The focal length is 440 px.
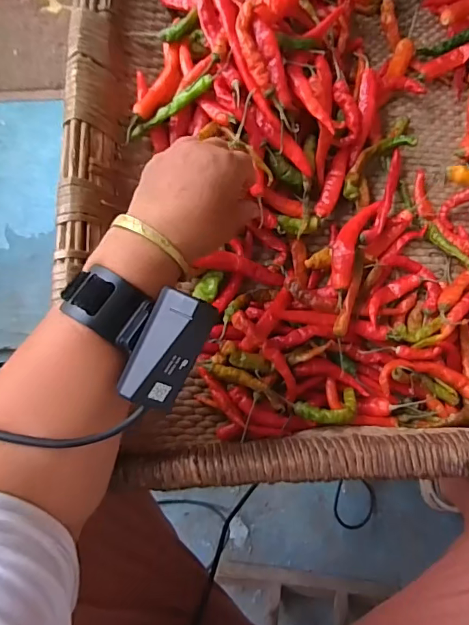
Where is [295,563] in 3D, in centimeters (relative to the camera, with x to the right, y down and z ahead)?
(10.4, 41.3, 67.0)

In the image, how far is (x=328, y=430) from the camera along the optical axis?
14.40 inches

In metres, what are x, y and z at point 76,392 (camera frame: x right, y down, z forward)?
(-0.087, 0.049, 0.262)

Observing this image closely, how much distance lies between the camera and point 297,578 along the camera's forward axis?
65.6 cm

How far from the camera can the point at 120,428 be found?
25.7 cm

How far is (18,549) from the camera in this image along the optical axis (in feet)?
0.743

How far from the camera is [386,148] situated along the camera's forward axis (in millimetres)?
439

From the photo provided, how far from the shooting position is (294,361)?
15.05 inches

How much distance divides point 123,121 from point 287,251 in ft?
0.613

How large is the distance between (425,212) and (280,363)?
218mm

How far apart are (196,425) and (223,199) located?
203 millimetres

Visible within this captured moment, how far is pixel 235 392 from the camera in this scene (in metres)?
0.390

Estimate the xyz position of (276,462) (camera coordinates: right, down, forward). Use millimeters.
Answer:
(33, 109, 300)

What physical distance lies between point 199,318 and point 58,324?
8.3 centimetres

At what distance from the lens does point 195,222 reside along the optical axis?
0.964 feet

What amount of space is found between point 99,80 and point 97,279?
0.228 meters

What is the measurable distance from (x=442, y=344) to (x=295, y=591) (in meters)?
0.505

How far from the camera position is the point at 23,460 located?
247mm
